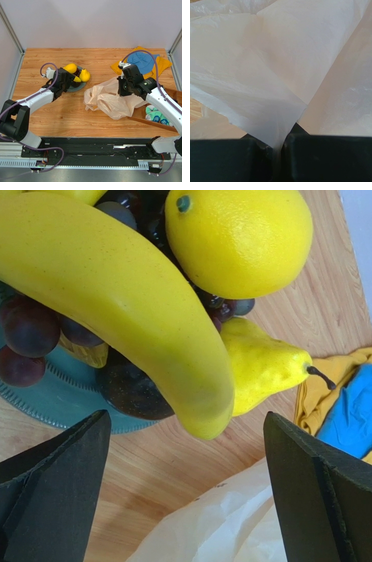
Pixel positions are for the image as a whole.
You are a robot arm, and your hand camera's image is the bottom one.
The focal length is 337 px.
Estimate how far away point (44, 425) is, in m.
0.214
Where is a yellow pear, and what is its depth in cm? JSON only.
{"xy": [260, 364], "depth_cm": 21.7}
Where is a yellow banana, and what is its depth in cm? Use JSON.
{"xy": [109, 291], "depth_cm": 10.5}
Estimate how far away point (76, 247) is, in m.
0.101
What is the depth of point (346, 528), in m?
0.072
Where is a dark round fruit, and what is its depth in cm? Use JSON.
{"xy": [128, 390], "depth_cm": 18.9}
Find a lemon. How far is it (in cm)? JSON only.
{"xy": [238, 238], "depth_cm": 14.3}
